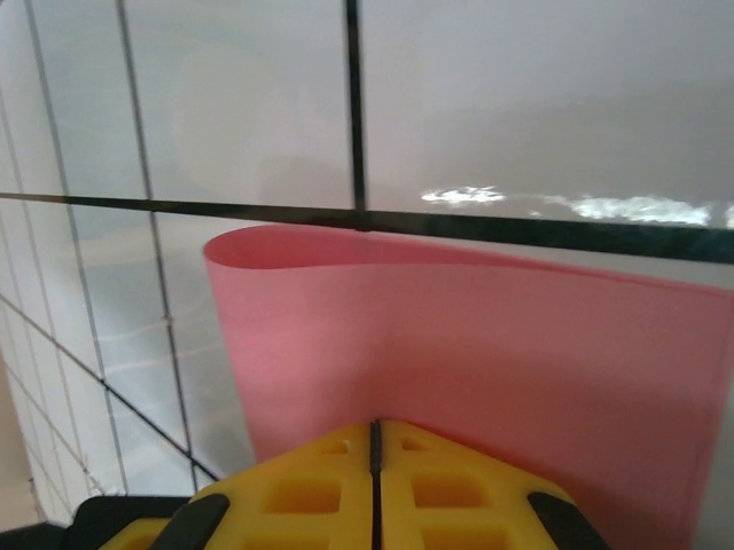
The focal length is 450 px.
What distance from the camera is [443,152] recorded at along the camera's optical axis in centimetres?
7.3

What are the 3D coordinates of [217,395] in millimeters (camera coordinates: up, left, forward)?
(-39, 50, 150)

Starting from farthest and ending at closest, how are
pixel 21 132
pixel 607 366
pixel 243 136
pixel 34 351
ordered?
pixel 34 351 → pixel 21 132 → pixel 243 136 → pixel 607 366

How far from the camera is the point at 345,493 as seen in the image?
0.065m

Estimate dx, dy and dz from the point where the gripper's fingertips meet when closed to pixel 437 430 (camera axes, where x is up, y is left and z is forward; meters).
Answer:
(0.006, -0.011, -0.009)

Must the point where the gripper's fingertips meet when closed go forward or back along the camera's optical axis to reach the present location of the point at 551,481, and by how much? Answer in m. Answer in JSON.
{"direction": "back", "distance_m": 0.021}

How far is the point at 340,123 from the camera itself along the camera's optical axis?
0.087m

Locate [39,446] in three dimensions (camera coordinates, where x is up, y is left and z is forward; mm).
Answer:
(-179, 351, 482)

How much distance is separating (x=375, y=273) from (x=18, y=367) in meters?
0.532

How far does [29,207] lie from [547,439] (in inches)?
12.90

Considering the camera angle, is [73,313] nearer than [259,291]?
No

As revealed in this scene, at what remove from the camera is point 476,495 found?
0.069m

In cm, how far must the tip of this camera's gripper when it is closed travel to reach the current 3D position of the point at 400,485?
2.8

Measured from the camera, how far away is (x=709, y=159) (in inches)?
1.97

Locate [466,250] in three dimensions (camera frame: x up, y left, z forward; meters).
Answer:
(0.005, -0.016, 0.073)

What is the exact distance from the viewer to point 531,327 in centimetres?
6.8

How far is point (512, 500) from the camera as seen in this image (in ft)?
0.200

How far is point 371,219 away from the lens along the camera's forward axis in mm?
87

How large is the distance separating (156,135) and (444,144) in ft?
0.349

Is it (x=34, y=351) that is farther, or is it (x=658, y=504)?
(x=34, y=351)

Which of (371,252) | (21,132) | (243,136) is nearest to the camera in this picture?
(371,252)

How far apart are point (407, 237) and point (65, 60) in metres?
0.183

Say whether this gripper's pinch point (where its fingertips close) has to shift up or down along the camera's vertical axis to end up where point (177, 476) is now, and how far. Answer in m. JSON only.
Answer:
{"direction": "down", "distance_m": 0.051}

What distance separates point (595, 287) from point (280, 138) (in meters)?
0.071

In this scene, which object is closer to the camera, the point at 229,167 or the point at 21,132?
the point at 229,167

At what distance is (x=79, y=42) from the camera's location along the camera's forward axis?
168mm
